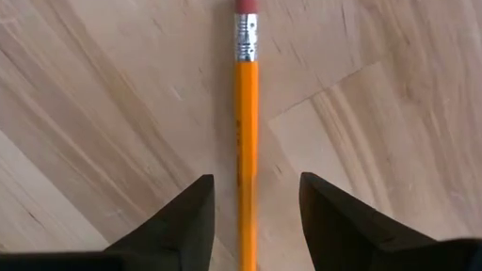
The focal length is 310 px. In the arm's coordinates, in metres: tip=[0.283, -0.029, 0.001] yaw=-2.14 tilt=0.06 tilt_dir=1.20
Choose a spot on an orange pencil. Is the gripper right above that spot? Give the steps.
Orange pencil: at (247, 133)
Going straight down, the gripper lands at: (255, 171)
Gap right in the picture ≈ -0.003 m
Gap up in the picture ≈ 0.016 m
Picture right, in the arm's axes = (cos(yaw), sin(yaw)) = (cos(-2.14), sin(-2.14)) = (-0.539, -0.842)
Picture up, in the arm's axes = (-sin(yaw), cos(yaw)) = (0.842, -0.539)
Move = gap right · picture right + gap up · picture up = -0.003 · (-0.539, -0.842) + 0.016 · (0.842, -0.539) = (0.015, -0.006) m
Goal = tip + move = (0.283, -0.029) + (0.015, -0.006) = (0.298, -0.035) m
Length of the move = √(0.015² + (-0.006)²) = 0.016 m
Lined up (within 0.02 m)? 0.016 < 0.02, so yes
